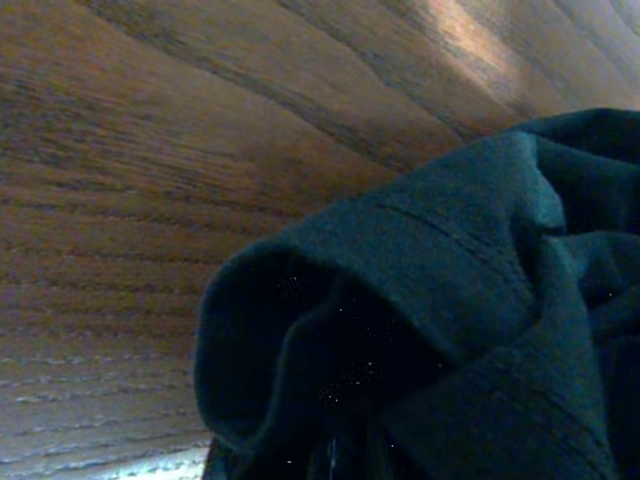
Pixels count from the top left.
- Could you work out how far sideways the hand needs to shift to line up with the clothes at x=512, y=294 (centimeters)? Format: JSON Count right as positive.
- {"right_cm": 2.7}
